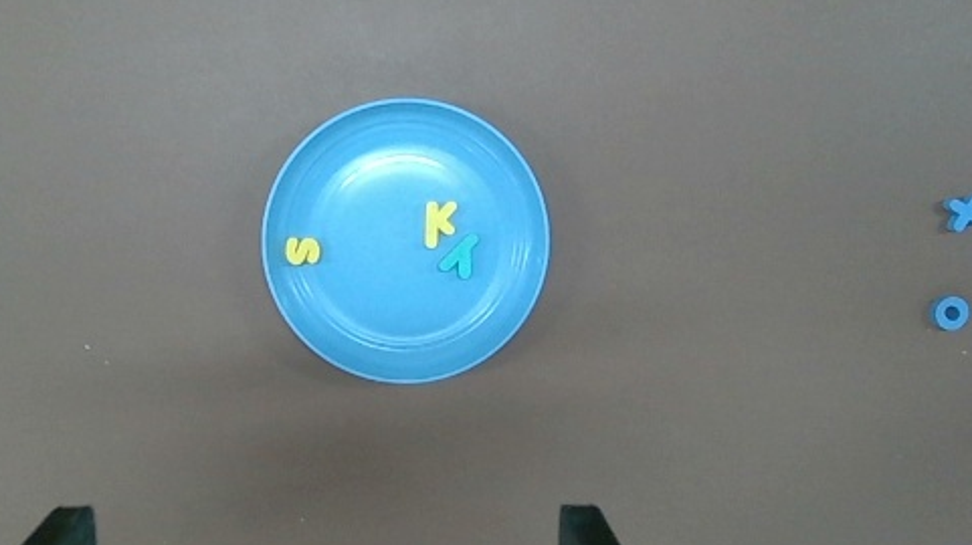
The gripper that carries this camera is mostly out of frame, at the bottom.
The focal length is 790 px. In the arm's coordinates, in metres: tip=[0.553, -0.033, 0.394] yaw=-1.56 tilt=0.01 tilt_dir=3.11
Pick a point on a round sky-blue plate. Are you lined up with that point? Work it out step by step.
Round sky-blue plate: at (374, 168)
Spot straight below the gripper: (366, 258)
Gap right in the picture ~ 0.007 m
Gap up in the picture ~ 0.063 m
Picture right, in the arm's axes = (cos(yaw), sin(yaw)) = (cos(-1.56), sin(-1.56)) = (0.011, -1.000)
Picture up, in the arm's axes = (-sin(yaw), cos(yaw)) = (1.000, 0.011)
Move = gap right * picture right + gap up * picture up = 0.007 * (0.011, -1.000) + 0.063 * (1.000, 0.011) = (0.063, -0.006) m
New position = tip + move = (0.553, -0.033) + (0.063, -0.006) = (0.616, -0.039) m
Distance to move = sqrt(0.063**2 + (-0.006)**2) = 0.063 m
Lined up (within 0.02 m)? 0.063 >= 0.02, so no
